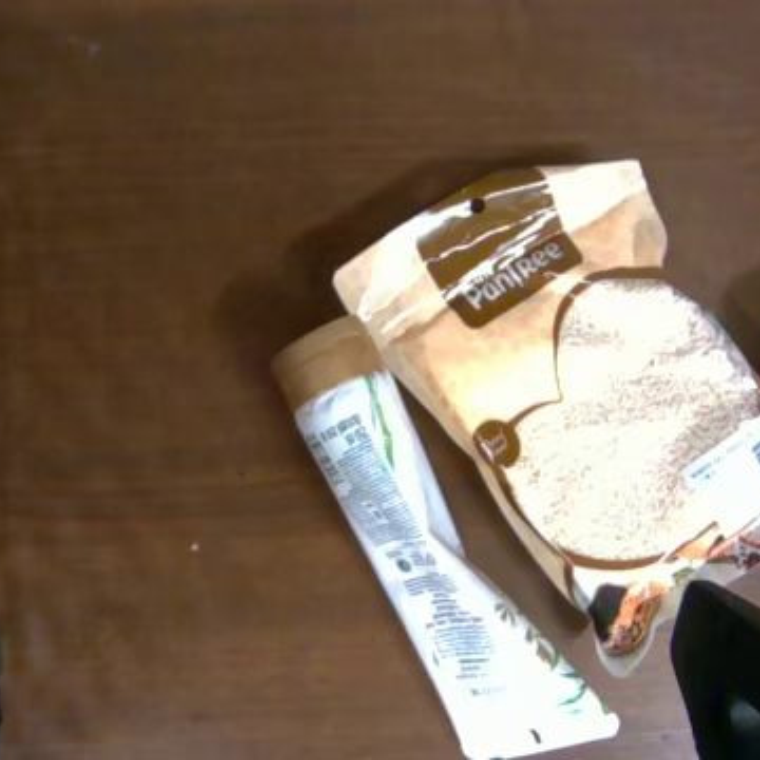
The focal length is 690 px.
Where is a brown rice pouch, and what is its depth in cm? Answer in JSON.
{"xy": [579, 376], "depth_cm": 32.9}
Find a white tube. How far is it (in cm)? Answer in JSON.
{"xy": [522, 708], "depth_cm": 30.1}
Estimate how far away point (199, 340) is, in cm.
34.9
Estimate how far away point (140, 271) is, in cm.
35.3
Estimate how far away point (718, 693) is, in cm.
8.4
